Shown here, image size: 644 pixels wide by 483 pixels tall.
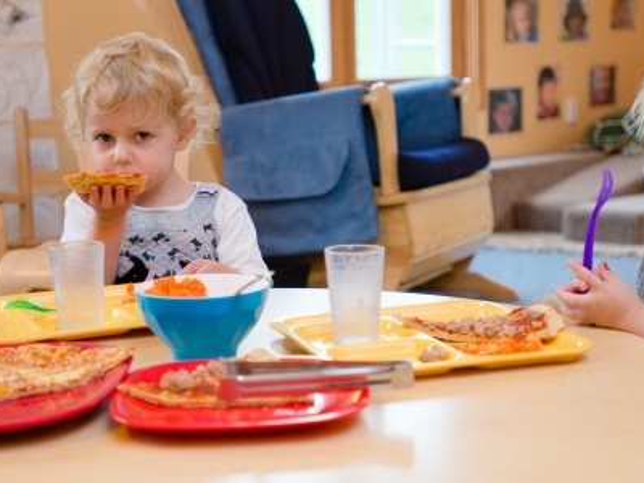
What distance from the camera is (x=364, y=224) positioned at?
11.3 feet

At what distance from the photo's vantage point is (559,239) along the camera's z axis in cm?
519

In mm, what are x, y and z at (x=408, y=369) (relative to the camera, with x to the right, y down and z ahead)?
(67, 100, 891)

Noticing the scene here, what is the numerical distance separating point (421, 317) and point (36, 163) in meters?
2.48

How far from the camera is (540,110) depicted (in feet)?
20.5

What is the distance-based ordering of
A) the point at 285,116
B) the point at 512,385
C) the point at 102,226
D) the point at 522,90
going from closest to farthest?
the point at 512,385 < the point at 102,226 < the point at 285,116 < the point at 522,90

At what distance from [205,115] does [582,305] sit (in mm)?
923

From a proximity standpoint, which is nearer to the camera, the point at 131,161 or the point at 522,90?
the point at 131,161

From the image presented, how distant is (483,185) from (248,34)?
1021mm

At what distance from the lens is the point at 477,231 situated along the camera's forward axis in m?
4.00

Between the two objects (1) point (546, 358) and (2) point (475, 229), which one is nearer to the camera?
(1) point (546, 358)

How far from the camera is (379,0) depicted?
5284 millimetres

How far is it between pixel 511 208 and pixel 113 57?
4.01 m

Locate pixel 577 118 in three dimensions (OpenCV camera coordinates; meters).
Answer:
(1.46, -0.70, 6.53)

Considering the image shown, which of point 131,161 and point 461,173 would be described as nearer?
point 131,161

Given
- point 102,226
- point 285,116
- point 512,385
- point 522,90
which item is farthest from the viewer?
point 522,90

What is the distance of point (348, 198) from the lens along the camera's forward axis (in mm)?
3453

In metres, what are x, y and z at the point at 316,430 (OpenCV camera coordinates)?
(0.00, 0.15, 0.88)

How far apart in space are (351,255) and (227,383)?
28 cm

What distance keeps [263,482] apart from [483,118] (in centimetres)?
521

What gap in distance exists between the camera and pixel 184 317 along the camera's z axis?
1.06 metres

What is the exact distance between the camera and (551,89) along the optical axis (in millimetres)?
6272

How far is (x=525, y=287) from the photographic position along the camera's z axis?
4.19 m
